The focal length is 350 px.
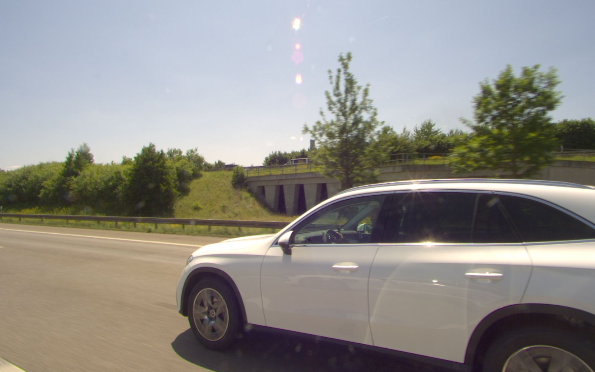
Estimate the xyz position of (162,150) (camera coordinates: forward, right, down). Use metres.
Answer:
(37.09, -14.06, -3.52)

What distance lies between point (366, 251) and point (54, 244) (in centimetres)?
1466

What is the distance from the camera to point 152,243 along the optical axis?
13649 mm

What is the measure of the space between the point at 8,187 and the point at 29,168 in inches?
141

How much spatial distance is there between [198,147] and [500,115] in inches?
1568

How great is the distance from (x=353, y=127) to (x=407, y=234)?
18.4 meters

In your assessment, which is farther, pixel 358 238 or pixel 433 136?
pixel 433 136

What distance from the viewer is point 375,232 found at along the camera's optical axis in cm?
285

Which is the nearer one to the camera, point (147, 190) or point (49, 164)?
point (147, 190)

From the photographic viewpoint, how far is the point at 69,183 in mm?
43419

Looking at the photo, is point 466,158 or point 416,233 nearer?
point 416,233

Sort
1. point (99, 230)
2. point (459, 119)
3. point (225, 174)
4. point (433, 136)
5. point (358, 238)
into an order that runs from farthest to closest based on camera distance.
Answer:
point (433, 136)
point (225, 174)
point (99, 230)
point (459, 119)
point (358, 238)

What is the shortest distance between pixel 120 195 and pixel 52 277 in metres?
31.2

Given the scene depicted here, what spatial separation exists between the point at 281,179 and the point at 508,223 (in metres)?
41.1

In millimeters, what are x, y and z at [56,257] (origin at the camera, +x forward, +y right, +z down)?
(10122, -6923, 1985)

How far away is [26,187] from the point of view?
49.9 meters

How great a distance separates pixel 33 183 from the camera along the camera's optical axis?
49038 mm

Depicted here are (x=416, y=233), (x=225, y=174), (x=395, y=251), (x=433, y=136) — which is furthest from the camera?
(x=433, y=136)

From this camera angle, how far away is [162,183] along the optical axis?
117 ft

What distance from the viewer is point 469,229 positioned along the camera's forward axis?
271cm

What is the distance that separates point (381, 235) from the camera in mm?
2865

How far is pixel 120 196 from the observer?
35.6 metres

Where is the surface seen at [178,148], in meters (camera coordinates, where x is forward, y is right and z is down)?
(51.77, -17.29, -5.19)
